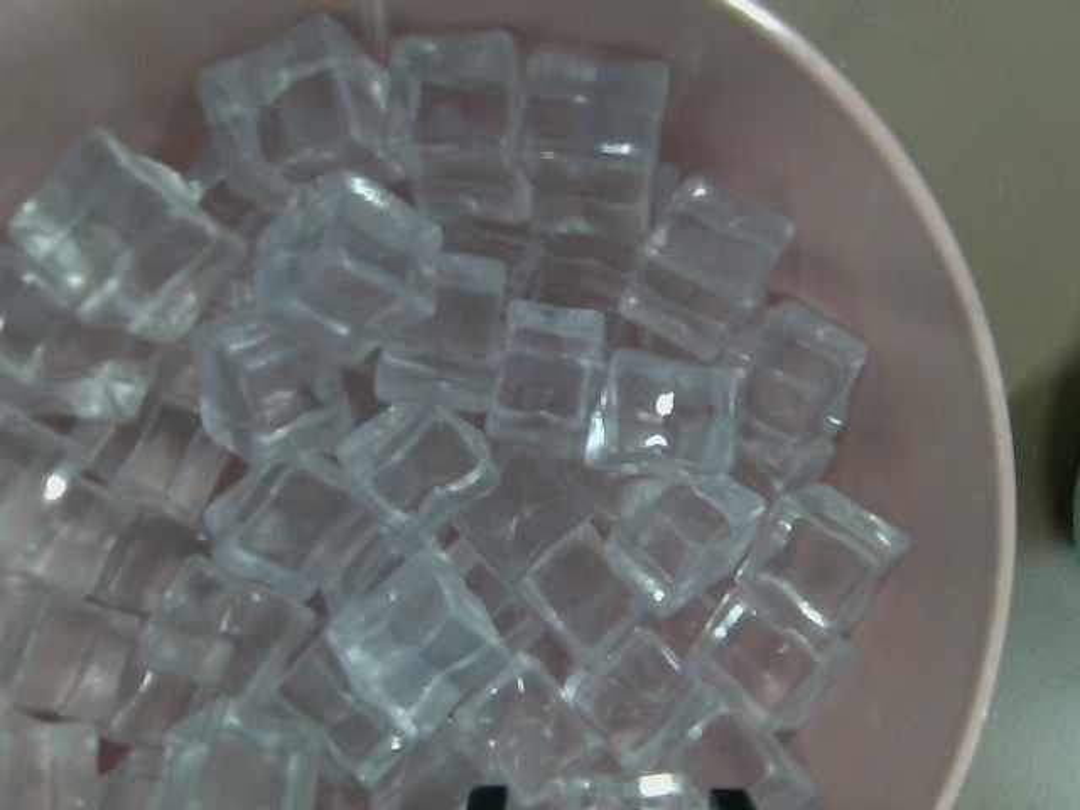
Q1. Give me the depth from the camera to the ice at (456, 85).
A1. Approximately 12.3cm

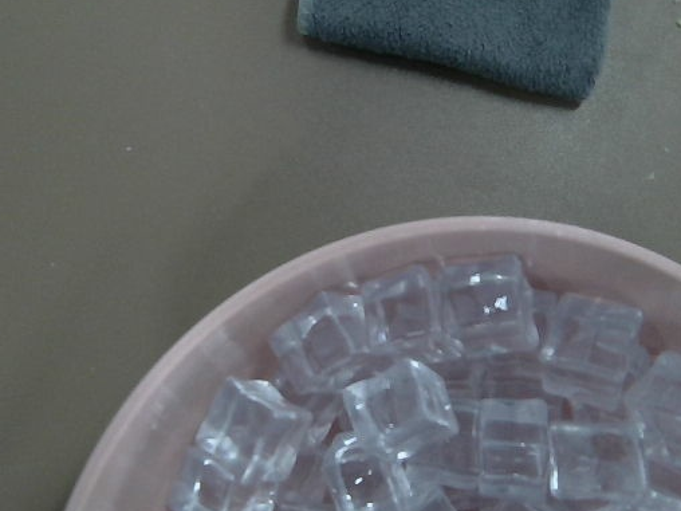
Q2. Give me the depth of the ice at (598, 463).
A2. Approximately 17.5cm

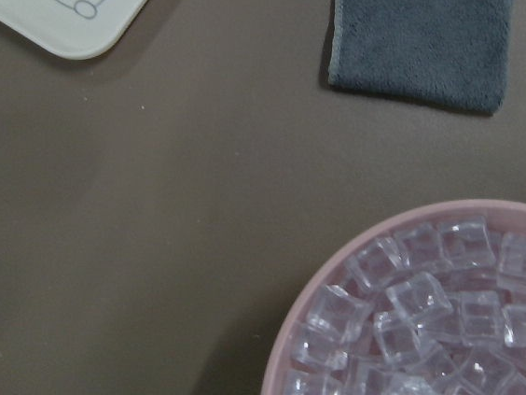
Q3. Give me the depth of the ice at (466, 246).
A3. Approximately 21.9cm

